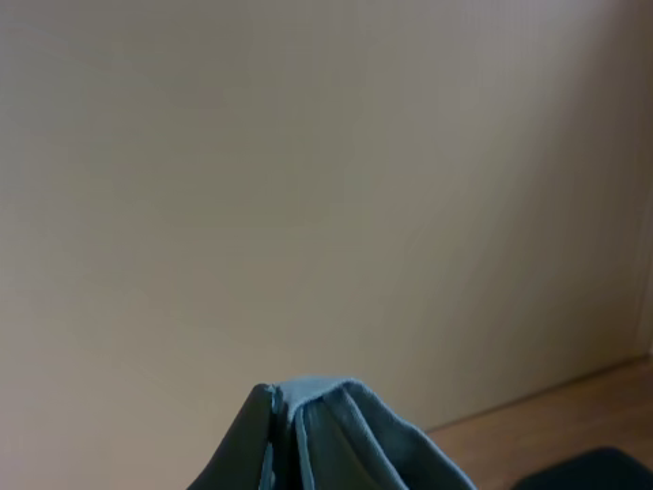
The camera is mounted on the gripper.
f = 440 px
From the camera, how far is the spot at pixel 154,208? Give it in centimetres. I'd say 45.7 centimetres.
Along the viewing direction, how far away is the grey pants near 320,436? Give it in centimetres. Around 6.7 centimetres.
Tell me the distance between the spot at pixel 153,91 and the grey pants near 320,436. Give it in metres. About 0.415 metres, straight-line.
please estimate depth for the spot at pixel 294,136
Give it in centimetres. Maybe 46.0 centimetres.
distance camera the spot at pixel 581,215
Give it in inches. Maybe 24.0 inches.
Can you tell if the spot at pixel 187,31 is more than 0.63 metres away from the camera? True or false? false
